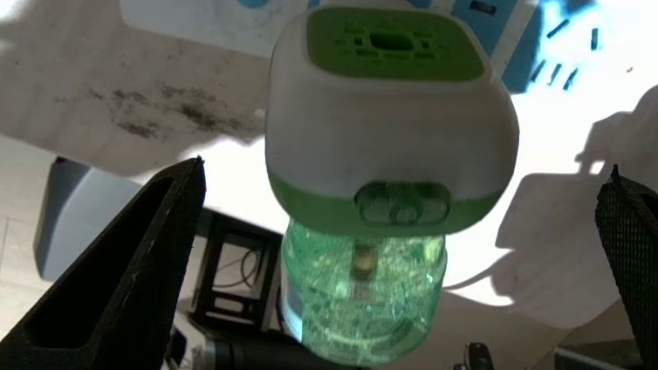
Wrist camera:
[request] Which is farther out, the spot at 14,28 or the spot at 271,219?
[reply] spot at 271,219
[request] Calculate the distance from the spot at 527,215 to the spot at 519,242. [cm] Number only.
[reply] 1.8
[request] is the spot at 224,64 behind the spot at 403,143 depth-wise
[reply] Yes
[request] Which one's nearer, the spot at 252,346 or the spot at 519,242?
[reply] spot at 519,242
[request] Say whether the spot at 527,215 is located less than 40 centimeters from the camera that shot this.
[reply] Yes
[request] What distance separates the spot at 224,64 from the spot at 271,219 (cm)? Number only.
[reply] 7.6
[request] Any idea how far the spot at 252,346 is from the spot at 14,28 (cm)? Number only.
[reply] 37.1
